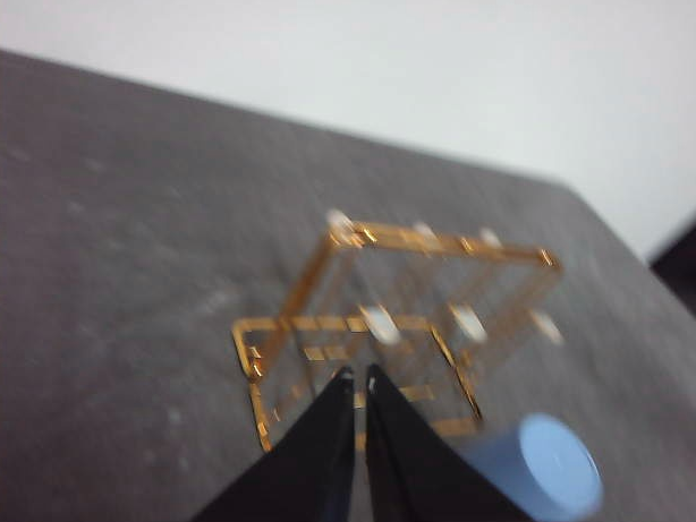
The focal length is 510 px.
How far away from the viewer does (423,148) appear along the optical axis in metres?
0.918

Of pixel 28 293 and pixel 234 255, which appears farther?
pixel 234 255

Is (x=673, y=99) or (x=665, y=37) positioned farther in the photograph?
(x=673, y=99)

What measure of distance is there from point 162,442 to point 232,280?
0.174 m

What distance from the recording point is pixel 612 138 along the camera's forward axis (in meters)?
1.050

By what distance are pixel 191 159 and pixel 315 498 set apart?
22.90 inches

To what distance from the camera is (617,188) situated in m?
1.170

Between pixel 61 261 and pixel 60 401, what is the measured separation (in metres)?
0.130

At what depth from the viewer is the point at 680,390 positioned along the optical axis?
0.715 m

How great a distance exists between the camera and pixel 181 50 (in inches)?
26.39

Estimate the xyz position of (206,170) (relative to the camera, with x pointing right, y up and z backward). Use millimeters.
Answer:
(-165, 106, -606)

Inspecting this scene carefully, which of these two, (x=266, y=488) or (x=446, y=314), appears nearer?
(x=266, y=488)

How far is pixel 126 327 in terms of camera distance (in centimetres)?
41.2

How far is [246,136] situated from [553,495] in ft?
1.862

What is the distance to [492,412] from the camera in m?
0.523

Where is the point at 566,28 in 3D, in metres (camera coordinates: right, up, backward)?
(0.349, 0.372, -0.819)

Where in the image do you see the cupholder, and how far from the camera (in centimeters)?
[329,326], 50.9 centimeters

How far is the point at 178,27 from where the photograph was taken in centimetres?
65.0
